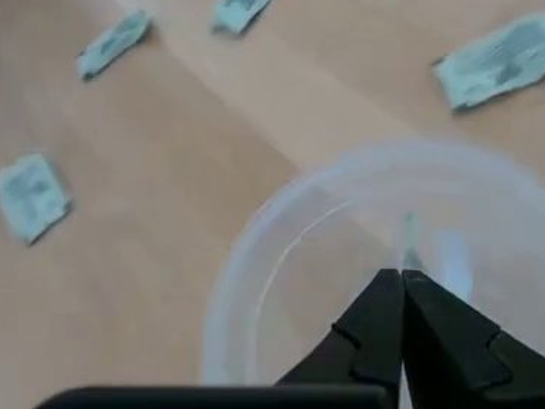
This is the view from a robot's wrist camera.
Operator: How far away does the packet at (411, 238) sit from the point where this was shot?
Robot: Around 177 mm.
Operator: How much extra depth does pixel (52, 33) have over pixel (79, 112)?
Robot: Around 67 mm.
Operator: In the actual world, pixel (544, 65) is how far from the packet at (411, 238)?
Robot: Around 93 mm.
